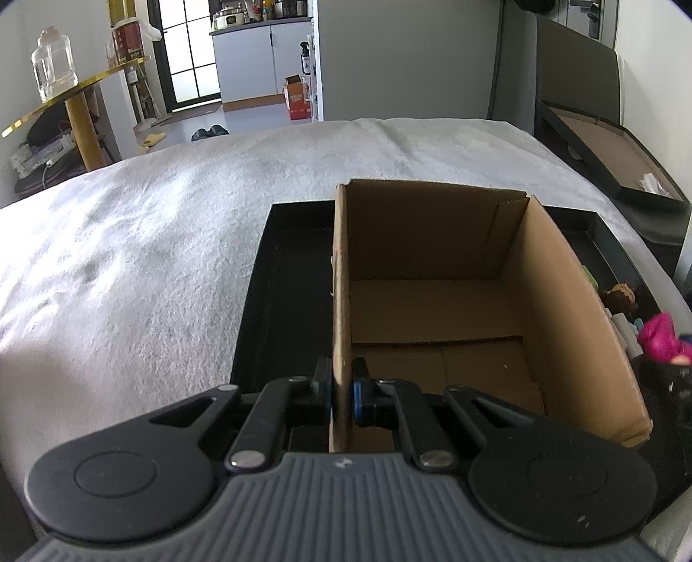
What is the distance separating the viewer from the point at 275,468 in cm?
5.4

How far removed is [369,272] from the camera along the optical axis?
23.5 cm

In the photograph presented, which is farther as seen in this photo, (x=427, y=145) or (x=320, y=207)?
(x=427, y=145)

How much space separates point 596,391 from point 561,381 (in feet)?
0.104

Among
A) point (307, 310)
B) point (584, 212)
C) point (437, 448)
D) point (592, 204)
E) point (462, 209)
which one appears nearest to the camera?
point (437, 448)

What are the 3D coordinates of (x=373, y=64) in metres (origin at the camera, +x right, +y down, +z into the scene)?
(0.141, -0.962, 1.149)

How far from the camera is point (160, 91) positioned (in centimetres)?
218.3

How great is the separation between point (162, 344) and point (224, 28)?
2.508 m

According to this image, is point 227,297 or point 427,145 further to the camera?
point 427,145

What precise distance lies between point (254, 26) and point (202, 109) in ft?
2.989

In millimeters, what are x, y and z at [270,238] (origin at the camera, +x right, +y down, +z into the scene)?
(-61, -42, 274)

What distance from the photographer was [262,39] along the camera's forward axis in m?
1.772

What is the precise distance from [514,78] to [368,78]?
68.6 cm

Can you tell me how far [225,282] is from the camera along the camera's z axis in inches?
10.47

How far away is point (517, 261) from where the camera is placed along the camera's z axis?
0.210 meters

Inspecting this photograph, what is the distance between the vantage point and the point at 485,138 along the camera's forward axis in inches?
19.47

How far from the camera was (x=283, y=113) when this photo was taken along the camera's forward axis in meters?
1.955

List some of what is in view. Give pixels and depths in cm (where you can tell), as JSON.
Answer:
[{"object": "black tray", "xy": [277, 277], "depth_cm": 25.8}, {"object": "glass jar", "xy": [54, 63]}]
